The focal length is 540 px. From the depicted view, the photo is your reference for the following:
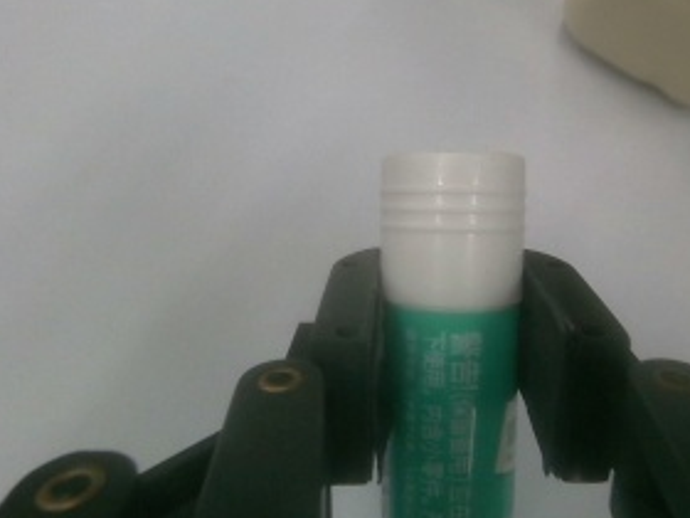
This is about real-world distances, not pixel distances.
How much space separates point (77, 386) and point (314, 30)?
0.167 m

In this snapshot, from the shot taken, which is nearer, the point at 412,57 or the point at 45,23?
the point at 412,57

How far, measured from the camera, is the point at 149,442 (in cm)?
18.3

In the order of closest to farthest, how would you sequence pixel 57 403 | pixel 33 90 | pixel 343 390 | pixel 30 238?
1. pixel 343 390
2. pixel 57 403
3. pixel 30 238
4. pixel 33 90

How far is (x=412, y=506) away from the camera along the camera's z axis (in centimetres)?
7.8

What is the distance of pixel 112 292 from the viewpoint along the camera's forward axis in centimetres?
20.1

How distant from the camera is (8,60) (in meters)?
0.241

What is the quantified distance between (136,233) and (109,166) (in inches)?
1.26

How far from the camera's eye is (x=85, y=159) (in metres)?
0.221

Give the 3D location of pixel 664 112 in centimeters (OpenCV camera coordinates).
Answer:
(12.9, -6.0, 20.5)

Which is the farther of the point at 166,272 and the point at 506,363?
the point at 166,272

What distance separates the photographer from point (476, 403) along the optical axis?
0.076 metres

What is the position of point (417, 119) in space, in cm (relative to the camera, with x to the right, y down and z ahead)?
(3.0, -5.6, 21.4)

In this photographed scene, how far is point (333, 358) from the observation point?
6.9 cm

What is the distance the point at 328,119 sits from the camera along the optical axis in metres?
0.217

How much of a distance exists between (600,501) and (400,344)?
12.8 cm

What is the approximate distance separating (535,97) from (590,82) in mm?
24

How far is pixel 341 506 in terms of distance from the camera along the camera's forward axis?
17.0cm

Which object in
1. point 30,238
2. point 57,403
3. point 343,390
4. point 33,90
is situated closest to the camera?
point 343,390

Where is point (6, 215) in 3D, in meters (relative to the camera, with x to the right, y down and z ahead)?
(-0.128, -0.016, 0.216)

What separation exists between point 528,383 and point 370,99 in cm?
16.4

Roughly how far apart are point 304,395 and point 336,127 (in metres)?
0.167

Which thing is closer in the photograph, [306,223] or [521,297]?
[521,297]
